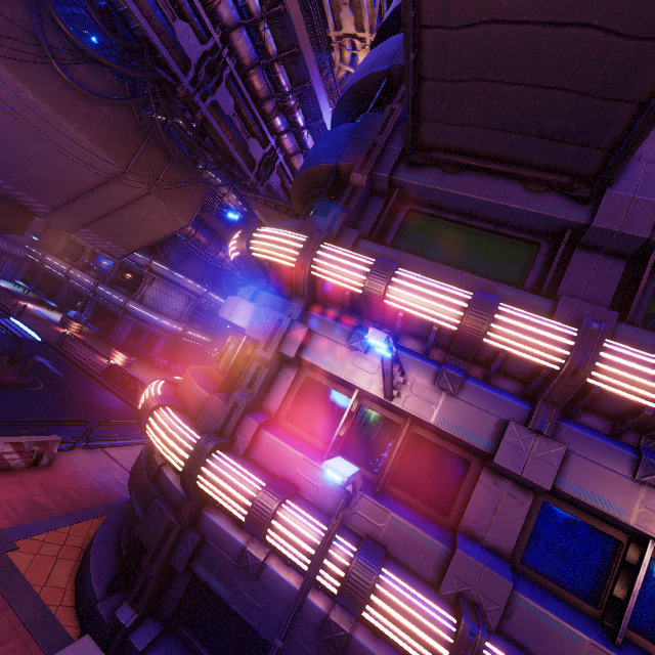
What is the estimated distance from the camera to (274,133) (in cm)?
1741

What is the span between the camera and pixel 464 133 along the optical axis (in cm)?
666

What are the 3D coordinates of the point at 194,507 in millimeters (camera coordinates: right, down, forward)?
(-2637, 3573, 6516)

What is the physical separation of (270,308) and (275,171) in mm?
13281

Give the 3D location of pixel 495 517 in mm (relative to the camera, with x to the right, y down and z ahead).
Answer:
(2940, 3315, 5719)

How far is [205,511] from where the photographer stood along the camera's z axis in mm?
6746

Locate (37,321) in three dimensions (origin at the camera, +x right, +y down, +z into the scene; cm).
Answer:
(-2373, -46, 2678)

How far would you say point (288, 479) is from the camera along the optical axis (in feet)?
21.2

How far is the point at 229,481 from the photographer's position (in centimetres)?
590

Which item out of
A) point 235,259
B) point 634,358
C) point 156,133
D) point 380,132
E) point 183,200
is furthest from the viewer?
point 183,200

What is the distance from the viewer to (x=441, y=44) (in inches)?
213

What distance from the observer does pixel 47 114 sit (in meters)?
11.8

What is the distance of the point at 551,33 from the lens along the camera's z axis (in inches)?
181

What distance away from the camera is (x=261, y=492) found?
5.66 m

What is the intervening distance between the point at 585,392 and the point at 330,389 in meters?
4.64

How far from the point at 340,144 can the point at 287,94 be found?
9.50 m

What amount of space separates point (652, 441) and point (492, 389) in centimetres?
235

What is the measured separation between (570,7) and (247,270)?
25.6ft

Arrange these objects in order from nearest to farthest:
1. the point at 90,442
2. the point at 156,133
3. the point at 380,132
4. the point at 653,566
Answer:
the point at 653,566
the point at 380,132
the point at 90,442
the point at 156,133

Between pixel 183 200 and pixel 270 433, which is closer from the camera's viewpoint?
pixel 270 433

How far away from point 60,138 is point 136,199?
3663mm

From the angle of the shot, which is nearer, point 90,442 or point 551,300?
point 551,300
